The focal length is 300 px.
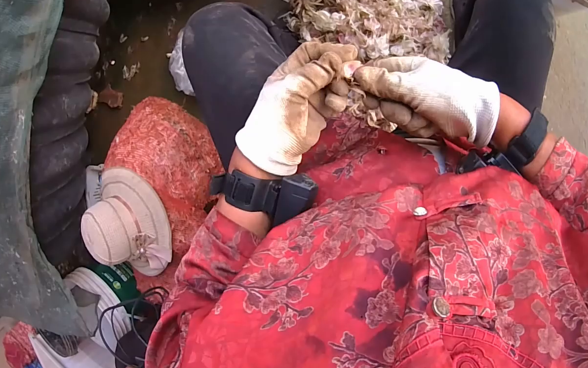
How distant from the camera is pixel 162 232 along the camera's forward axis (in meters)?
0.700

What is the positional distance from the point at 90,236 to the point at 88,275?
1.018ft

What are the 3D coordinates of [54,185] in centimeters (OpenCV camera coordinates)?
(-64.5, 1.4, 61.3)

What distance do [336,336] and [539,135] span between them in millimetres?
237

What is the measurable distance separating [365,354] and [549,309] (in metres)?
0.118

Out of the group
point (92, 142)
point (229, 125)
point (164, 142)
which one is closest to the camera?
point (229, 125)

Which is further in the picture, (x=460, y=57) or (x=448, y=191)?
(x=460, y=57)

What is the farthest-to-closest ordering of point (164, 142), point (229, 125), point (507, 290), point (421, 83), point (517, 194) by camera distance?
point (164, 142)
point (229, 125)
point (421, 83)
point (517, 194)
point (507, 290)

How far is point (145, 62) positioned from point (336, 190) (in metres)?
0.884

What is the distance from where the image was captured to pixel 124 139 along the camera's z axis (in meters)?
0.719

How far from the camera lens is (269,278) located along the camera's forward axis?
0.750 feet

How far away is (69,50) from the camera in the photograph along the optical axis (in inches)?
21.40

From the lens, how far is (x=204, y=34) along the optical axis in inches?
12.86

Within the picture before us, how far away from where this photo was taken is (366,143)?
34.3 centimetres

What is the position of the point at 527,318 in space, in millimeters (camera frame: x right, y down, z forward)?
(130, 81, 120)

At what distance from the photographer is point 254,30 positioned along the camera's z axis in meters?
0.355

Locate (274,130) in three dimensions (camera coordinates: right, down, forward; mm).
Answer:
(-18, -50, 279)

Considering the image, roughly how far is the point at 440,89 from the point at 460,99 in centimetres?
1.9

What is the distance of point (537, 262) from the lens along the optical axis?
0.146m

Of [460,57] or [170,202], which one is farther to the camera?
[170,202]

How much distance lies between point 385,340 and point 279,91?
22.5 centimetres

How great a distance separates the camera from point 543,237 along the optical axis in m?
0.164

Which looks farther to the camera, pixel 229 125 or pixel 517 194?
pixel 229 125
